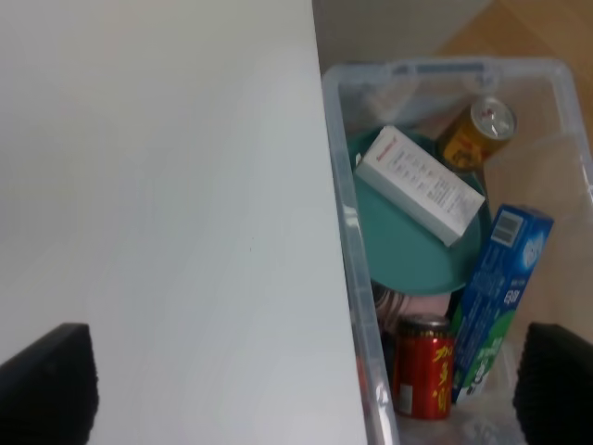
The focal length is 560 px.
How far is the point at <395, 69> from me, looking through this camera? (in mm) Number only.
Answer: 552
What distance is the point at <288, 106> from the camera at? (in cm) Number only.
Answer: 50.7
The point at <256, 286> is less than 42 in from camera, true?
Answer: Yes.
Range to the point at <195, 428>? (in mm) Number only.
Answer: 434
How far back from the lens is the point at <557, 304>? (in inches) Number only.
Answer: 24.5
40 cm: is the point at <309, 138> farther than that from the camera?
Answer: Yes.
